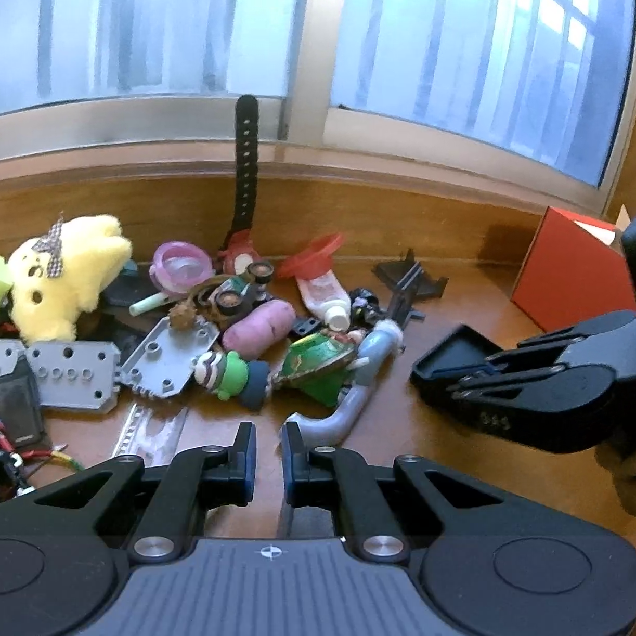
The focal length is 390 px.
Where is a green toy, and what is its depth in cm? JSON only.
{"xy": [317, 360], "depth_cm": 21.8}
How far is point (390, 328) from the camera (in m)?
0.27
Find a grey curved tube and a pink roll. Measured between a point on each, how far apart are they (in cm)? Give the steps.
Grey curved tube: at (359, 383), depth: about 23.2 cm
Pink roll: at (257, 328), depth: about 25.0 cm
Difference in the image plane: about 7.1 cm
Depth difference = 25.0 - 23.2 = 1.8 cm
Total distance = sqrt(difference in the image plane^2 + depth difference^2) = sqrt(7.1^2 + 1.8^2) = 7.3 cm
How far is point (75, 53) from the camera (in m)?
0.37
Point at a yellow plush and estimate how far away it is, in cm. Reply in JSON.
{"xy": [70, 279], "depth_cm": 22.5}
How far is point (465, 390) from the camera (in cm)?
18.3
